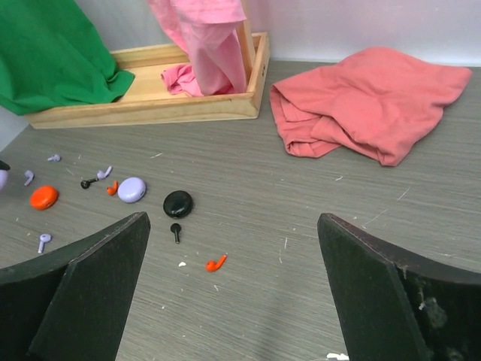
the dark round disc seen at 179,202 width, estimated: 4.6 centimetres
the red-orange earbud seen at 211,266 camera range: 40.8 centimetres
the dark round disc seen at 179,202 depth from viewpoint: 47.3 centimetres
